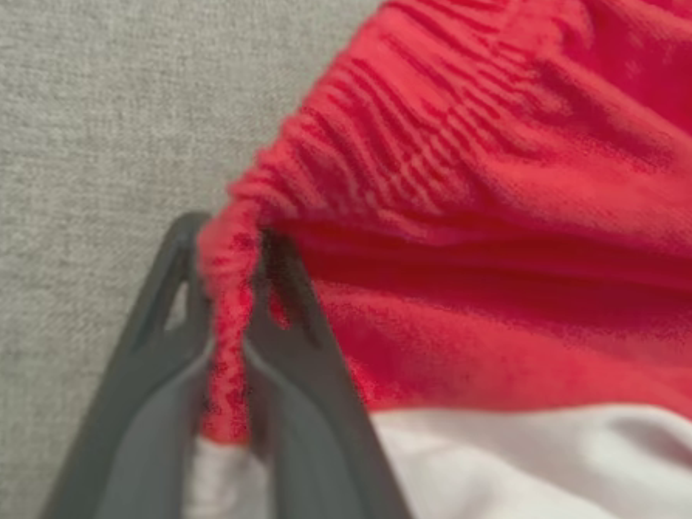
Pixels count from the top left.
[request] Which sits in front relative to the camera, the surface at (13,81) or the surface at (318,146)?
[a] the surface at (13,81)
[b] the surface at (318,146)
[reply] b
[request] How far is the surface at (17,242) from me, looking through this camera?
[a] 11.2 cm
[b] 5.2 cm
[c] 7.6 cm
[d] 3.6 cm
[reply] a
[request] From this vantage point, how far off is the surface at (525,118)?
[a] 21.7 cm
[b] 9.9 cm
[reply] b
